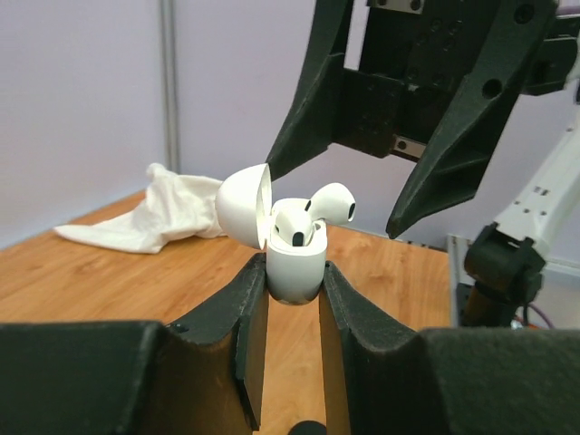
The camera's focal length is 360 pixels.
[request] Edge to edge, how wide is the earbud at pixel column 331, row 204? Tell me briefly.
[reply] roughly 0.017 meters
[request] The white charging case at pixel column 246, row 213 — depth? Tell me briefly.
[reply] Roughly 0.114 meters from the viewpoint.
[request] how far away is the lid at pixel column 245, row 195 from the camera in this shot
Tell me briefly.
[reply] The depth is 0.116 meters.
